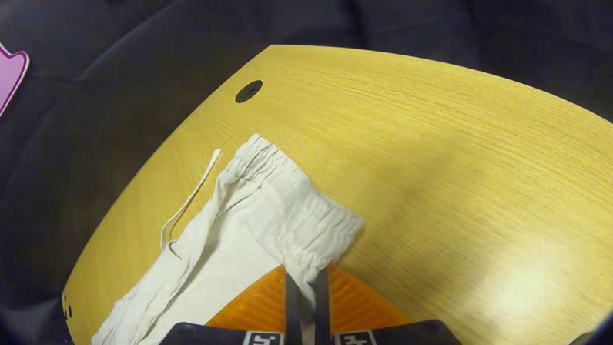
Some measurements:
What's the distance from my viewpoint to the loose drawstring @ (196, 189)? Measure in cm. about 27.8 centimetres
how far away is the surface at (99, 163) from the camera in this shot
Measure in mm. about 361 millimetres
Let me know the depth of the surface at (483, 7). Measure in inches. about 10.1 inches
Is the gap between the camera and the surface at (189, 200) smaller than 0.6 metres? yes
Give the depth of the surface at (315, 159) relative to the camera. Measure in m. about 0.216 metres
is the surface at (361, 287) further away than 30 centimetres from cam no
